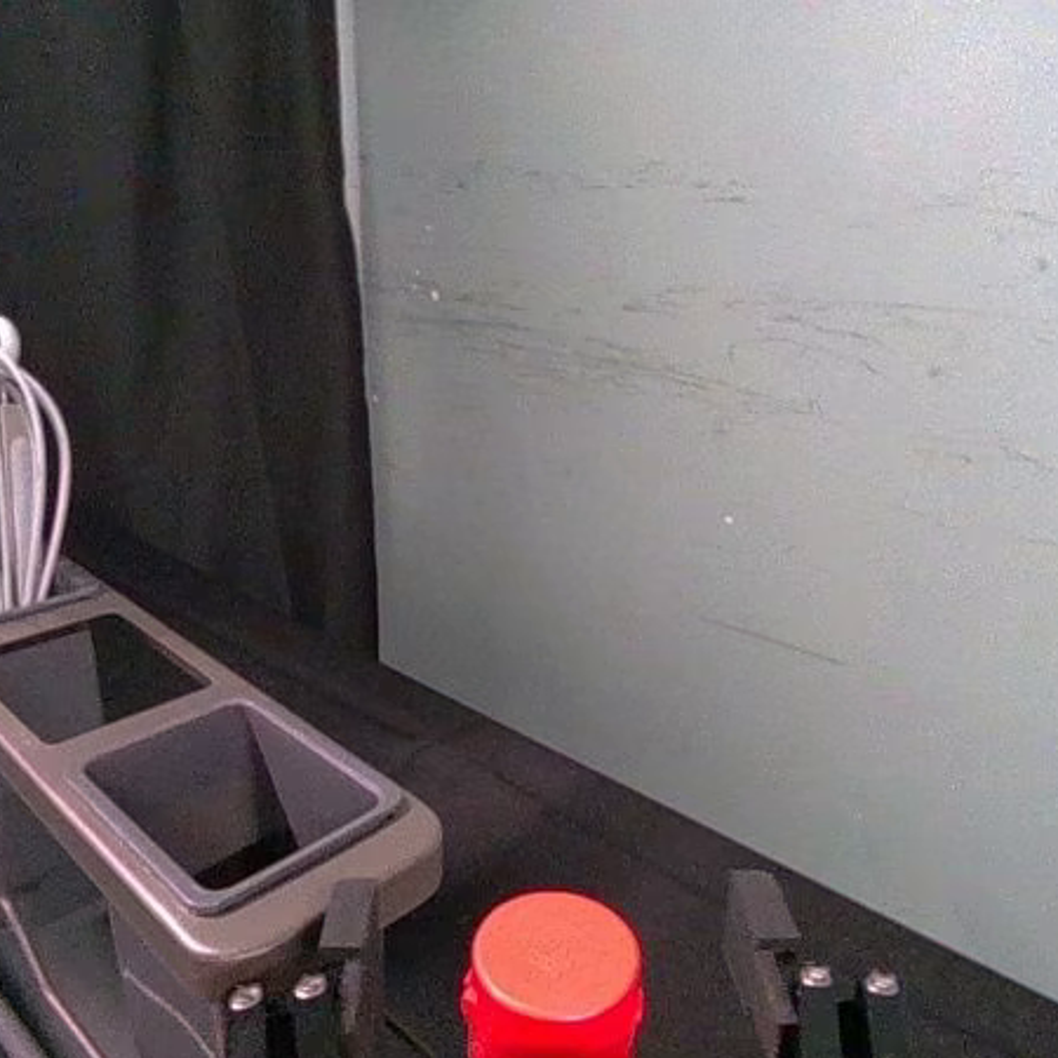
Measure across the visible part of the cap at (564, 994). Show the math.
Actual size: about 3.2 cm
Opposite edges: (459, 997), (645, 992)
Size in the image = sqrt((645 - 459)^2 + (997 - 992)^2) = 186 px
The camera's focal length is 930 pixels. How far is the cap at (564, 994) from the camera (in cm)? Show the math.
Distance from the camera = focal length * actual size / size in the image = 930 * 3.2 / 186 = 16.0 cm
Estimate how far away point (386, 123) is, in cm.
84.4
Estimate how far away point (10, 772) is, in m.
0.224
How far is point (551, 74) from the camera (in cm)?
71.7
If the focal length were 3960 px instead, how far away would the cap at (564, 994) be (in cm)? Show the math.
Distance from the camera = focal length * actual size / size in the image = 3960 * 3.2 / 186 = 68.1 cm
